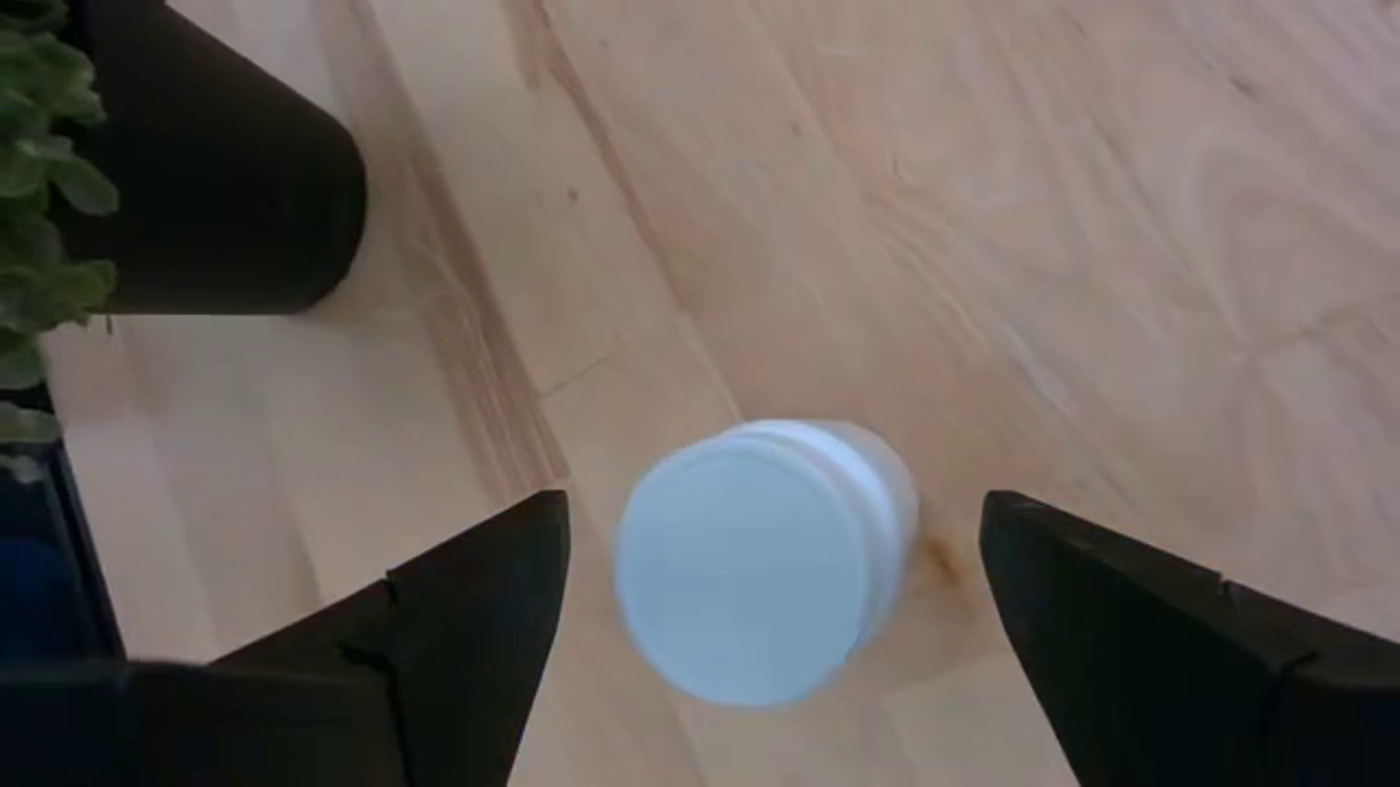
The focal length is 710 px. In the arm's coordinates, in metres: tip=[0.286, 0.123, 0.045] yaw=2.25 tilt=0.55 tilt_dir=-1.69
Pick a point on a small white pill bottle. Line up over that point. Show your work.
Small white pill bottle: pixel (755, 558)
Where the gripper would land: (773, 514)
Offset right in the picture ≈ 0.000 m
Offset up in the picture ≈ -0.005 m
Picture right, in the arm's axes = (cos(yaw), sin(yaw)) = (cos(2.25), sin(2.25)) = (-0.628, 0.778)
Picture up, in the arm's axes = (-sin(yaw), cos(yaw)) = (-0.778, -0.628)
Move = offset right · picture right + offset up · picture up = 0.000 · (-0.628, 0.778) + (-0.005) · (-0.778, -0.628) = (0.004, 0.003) m
New position = tip + move = (0.286, 0.123) + (0.004, 0.003) = (0.290, 0.126) m
Distance to move = √(0.004² + 0.003²) = 0.005 m
Lined up to begin with (within 0.02 m)? 0.005 < 0.02, so yes
